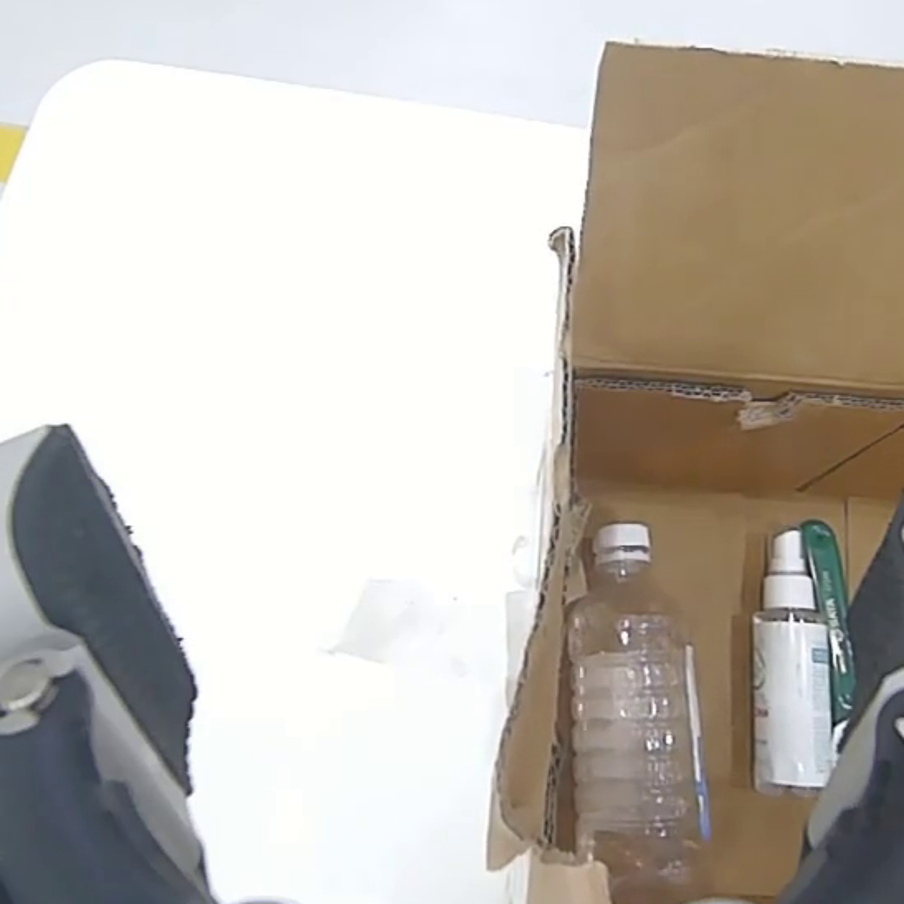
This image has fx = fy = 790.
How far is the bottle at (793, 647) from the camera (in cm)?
40.9
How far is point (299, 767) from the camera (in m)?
0.43
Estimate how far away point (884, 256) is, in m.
0.29
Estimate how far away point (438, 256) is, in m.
0.51
